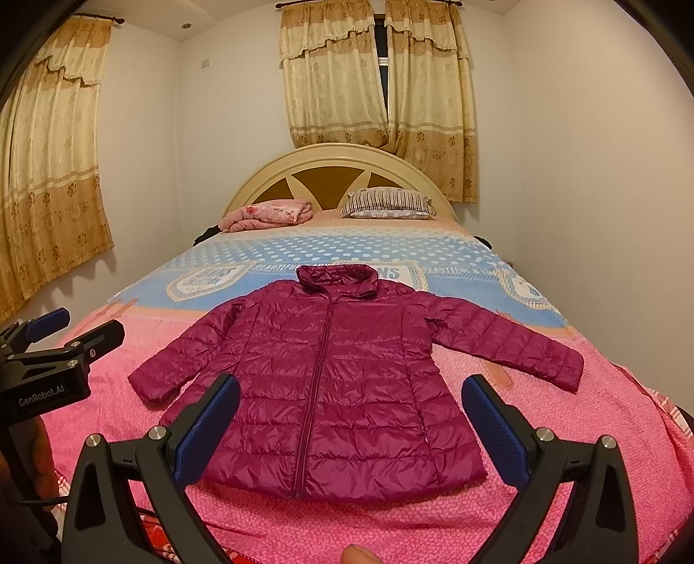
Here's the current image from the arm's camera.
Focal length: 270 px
estimated depth of the surface at x=506, y=344 (feet) = 1.5
the surface at x=473, y=222 ↔ the surface at x=235, y=505 distance (feet) = 7.7
real distance the surface at x=458, y=253 to the surface at x=227, y=237 (feet) = 3.9
larger camera distance the surface at x=235, y=505 or the surface at x=473, y=222 = surface at x=473, y=222
